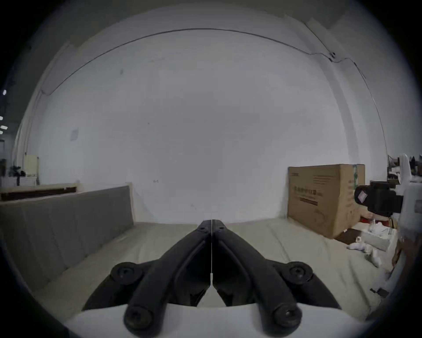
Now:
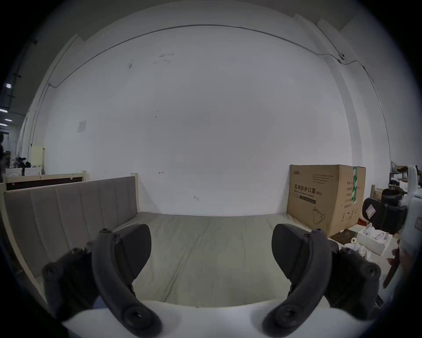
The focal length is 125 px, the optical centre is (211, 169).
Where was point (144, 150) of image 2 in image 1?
[137, 158]
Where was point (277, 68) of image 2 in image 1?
[271, 70]
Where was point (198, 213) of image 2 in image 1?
[197, 221]
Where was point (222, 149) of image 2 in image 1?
[218, 155]
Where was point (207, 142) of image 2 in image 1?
[203, 148]
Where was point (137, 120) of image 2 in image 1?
[130, 127]
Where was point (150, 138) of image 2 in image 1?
[143, 146]
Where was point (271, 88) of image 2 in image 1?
[266, 90]
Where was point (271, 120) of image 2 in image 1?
[267, 123]
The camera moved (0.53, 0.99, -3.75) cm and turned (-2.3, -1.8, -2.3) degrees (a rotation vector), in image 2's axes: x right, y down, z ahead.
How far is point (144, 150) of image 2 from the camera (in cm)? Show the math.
Match in image 1: (137, 158)
Lens distortion: too large to triangulate
Depth by eye ≈ 108.6 cm
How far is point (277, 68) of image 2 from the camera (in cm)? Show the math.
Match in image 1: (271, 70)
Lens distortion: too large to triangulate
Depth by eye ≈ 105.4 cm
